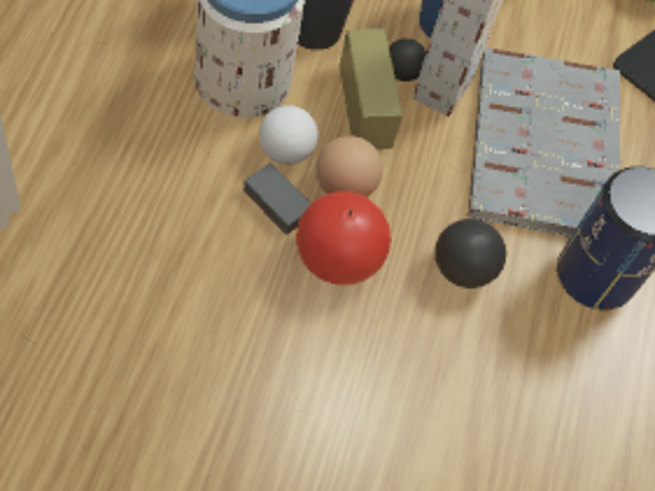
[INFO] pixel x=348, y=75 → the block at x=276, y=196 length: 5 inches
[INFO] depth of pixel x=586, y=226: 34 inches
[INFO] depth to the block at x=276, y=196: 36 inches
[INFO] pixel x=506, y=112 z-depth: 39 inches
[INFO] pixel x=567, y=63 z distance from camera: 40 inches
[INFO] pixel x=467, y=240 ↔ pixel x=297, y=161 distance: 6 inches
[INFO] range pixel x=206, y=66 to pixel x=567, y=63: 13 inches
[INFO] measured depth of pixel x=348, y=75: 38 inches
